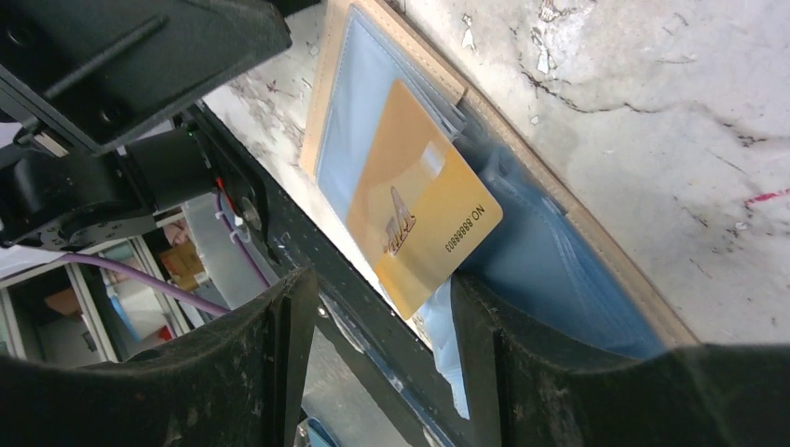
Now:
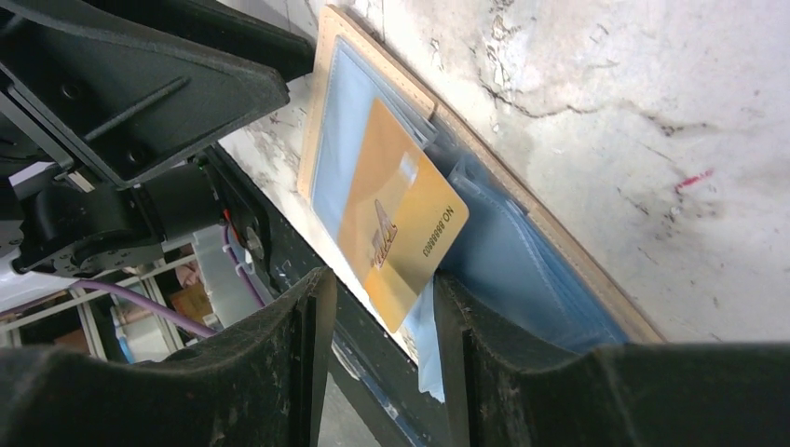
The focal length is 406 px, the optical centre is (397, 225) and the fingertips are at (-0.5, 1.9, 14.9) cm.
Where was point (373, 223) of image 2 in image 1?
[388, 210]
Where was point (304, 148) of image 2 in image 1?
[308, 123]
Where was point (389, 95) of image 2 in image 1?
[413, 76]
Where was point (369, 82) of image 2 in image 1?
[389, 60]
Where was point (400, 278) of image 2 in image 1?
[416, 269]
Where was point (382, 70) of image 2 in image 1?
[404, 47]
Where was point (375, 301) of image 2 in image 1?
[386, 285]
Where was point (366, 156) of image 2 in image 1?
[382, 141]
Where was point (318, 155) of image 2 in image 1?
[325, 134]
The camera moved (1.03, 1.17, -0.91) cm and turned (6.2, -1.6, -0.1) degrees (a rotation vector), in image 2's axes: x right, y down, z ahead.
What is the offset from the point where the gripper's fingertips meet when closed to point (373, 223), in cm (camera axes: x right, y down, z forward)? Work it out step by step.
In image 1: (388, 210)
Lens distortion: small
Without the rotation = (388, 210) rotated by (-6.2, 1.6, 0.1) degrees = (399, 254)
Disparity in y = 254 − 223 = 31 px
Pixels from centre = 254 − 225 = 29 px
Depth = (focal length × move down − pixels from centre × move ahead) / disparity = (406 × 1.17 − 29 × (-0.91)) / 31 = (475.02 − (-26.39)) / 31 = 501.41 / 31 = 16.2 cm
Right of the camera = (x − centre x) × depth / focal length = (373 − 397) × 16.2 / 406 = -1.0 cm
Down from the camera = (y − centre y) × depth / focal length = (223 − 225) × 16.2 / 406 = -0.1 cm
From the fingertips = (right, down, depth) − fingertips = (-1.0, -0.1, 16.2) − (-0.5, 1.9, 14.9) = (-0.5, -2.0, 1.3) cm
Between the fingers? no
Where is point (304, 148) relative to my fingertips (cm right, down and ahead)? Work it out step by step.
In image 1: (308, 123)
Lens distortion: small
Without the rotation = (308, 123) rotated by (-6.2, 1.6, 0.1) degrees = (322, 169)
Disparity in y = 169 − 148 = 21 px
Pixels from centre = 169 − 225 = -56 px
Depth = (focal length × move down − pixels from centre × move ahead) / disparity = (406 × 1.17 − (-56) × (-0.91)) / 21 = (475.02 − 50.96) / 21 = 424.06 / 21 = 20.2 cm
Right of the camera = (x − centre x) × depth / focal length = (304 − 397) × 20.2 / 406 = -4.6 cm
Down from the camera = (y − centre y) × depth / focal length = (148 − 225) × 20.2 / 406 = -3.8 cm
From the fingertips = (right, down, depth) − fingertips = (-4.6, -3.8, 20.2) − (-0.5, 1.9, 14.9) = (-4.1, -5.7, 5.3) cm
Between the fingers? no
